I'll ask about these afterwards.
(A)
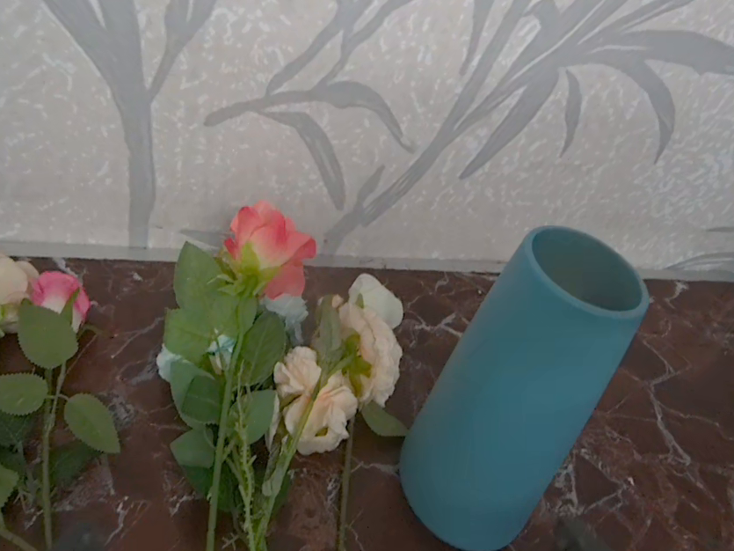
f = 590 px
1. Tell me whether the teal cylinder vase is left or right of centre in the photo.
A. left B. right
B. right
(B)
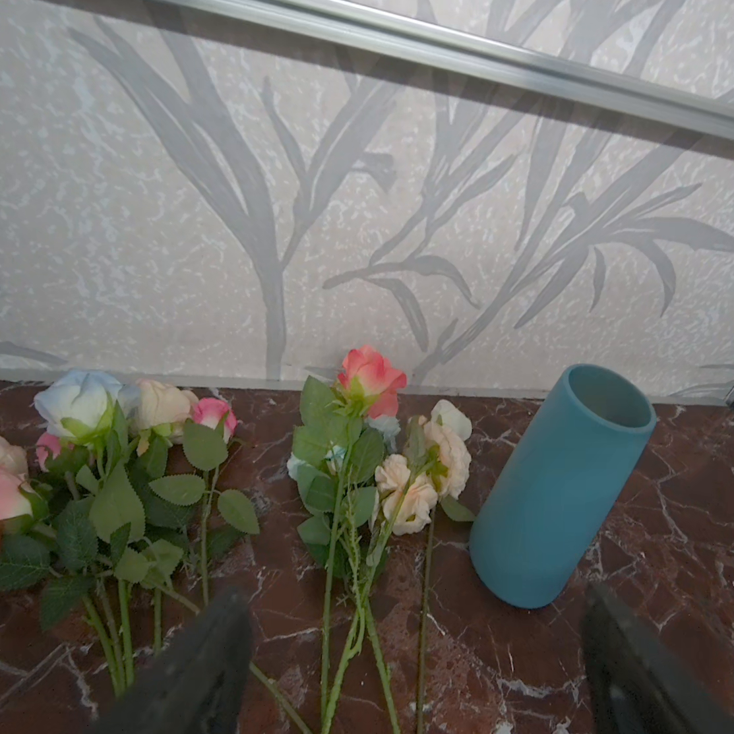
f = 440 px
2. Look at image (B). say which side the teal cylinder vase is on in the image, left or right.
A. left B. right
B. right
